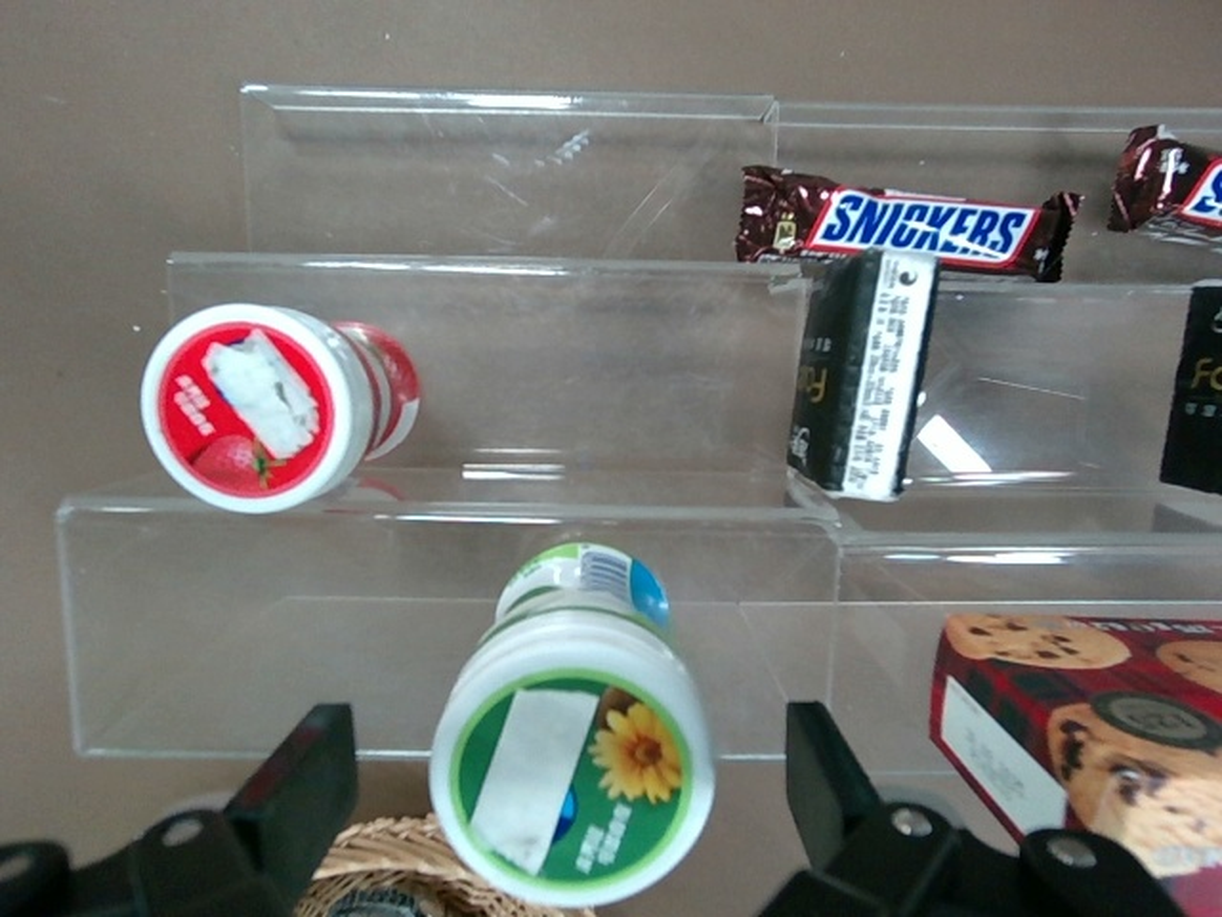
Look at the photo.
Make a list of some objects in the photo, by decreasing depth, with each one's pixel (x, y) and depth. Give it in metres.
- clear acrylic display stand: [1022, 155], 0.348 m
- clear acrylic display stand: [594, 174], 0.345 m
- brown wicker basket: [413, 856], 0.323 m
- Snickers chocolate bar: [785, 214], 0.311 m
- Snickers chocolate bar: [1165, 184], 0.306 m
- clear acrylic display stand: [640, 407], 0.282 m
- white red-lidded bottle: [252, 409], 0.186 m
- red cookie box: [1114, 728], 0.156 m
- white green-lidded bottle: [571, 763], 0.135 m

